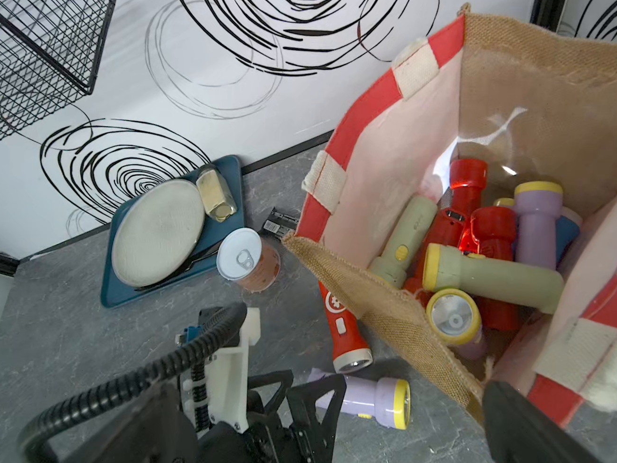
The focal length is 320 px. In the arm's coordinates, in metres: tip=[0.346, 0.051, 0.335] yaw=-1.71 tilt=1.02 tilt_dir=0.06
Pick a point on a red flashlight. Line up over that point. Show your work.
Red flashlight: at (352, 353)
Going straight down, the gripper lands at: (418, 411)
Offset right in the picture ≈ -0.065 m
Offset up in the picture ≈ 0.053 m
Picture right, in the arm's axes = (cos(yaw), sin(yaw)) = (cos(-1.71), sin(-1.71)) = (-0.139, -0.990)
Picture up, in the arm's axes = (-sin(yaw), cos(yaw)) = (0.990, -0.139)
Move = offset right * picture right + offset up * picture up = -0.065 * (-0.139, -0.990) + 0.053 * (0.990, -0.139) = (0.062, 0.057) m
New position = tip + move = (0.346, 0.051) + (0.062, 0.057) = (0.408, 0.108) m
Distance to move = sqrt(0.062^2 + 0.057^2) = 0.084 m
Lined up to begin with (within 0.02 m)? 0.084 >= 0.02, so no
